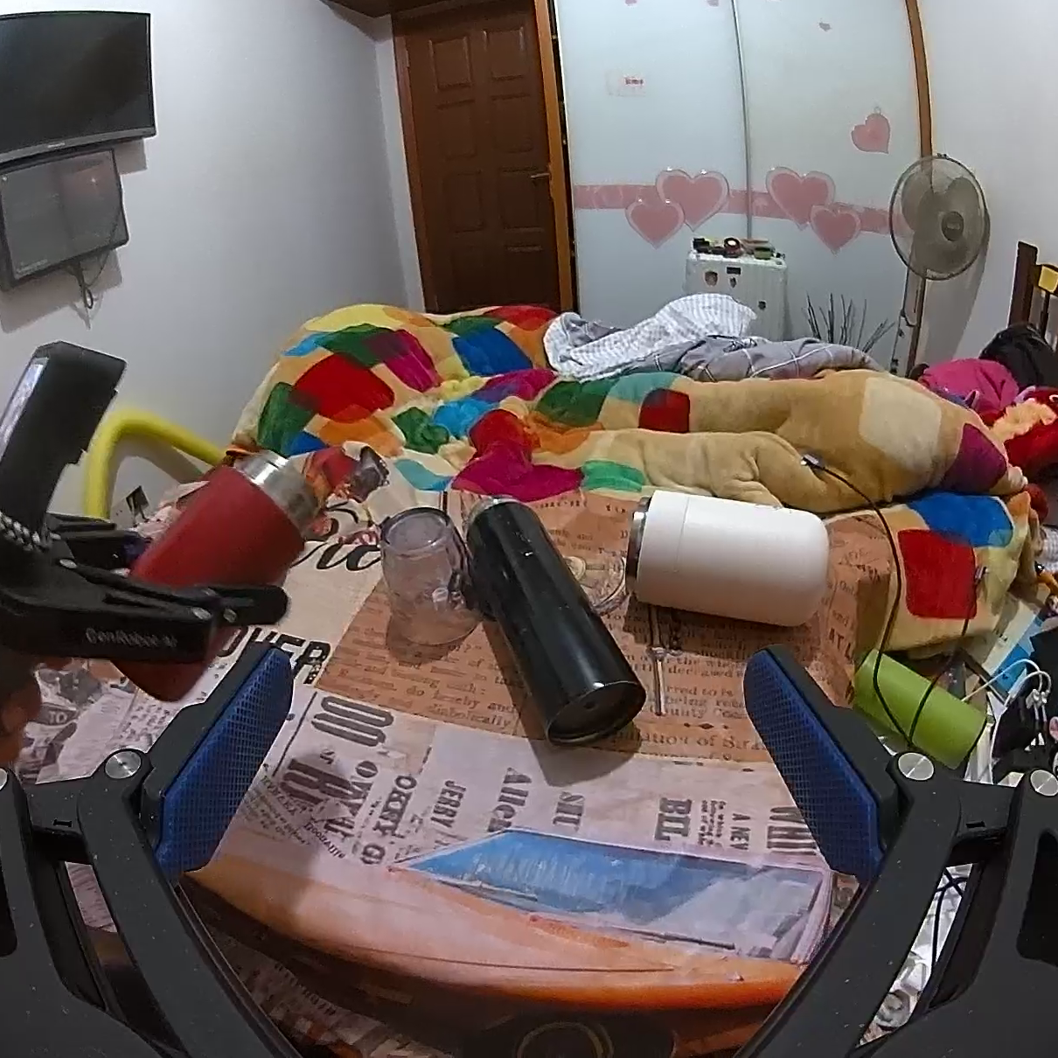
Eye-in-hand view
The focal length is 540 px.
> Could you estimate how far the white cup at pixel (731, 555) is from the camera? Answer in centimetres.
Looks like 33.8 centimetres.
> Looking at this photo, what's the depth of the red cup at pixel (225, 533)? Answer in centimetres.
Its depth is about 21.5 centimetres.
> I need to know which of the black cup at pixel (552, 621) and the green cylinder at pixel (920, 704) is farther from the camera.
The green cylinder is the farther one.
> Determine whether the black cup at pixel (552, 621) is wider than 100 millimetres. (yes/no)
No
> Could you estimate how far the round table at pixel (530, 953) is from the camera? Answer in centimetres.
Estimated at 20.7 centimetres.
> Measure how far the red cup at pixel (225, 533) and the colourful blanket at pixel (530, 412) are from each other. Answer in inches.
Around 28.0 inches.
